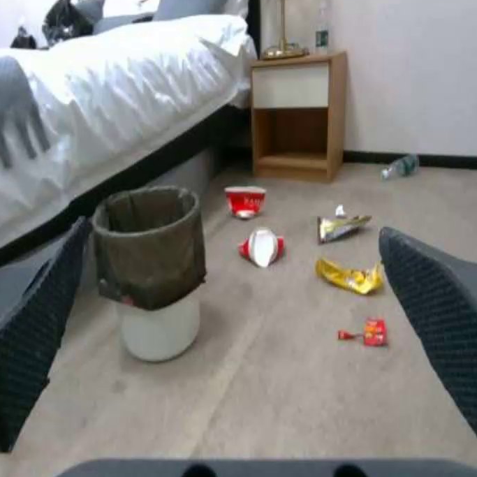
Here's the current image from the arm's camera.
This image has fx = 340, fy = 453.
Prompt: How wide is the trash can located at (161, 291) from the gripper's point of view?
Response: 24.2 cm.

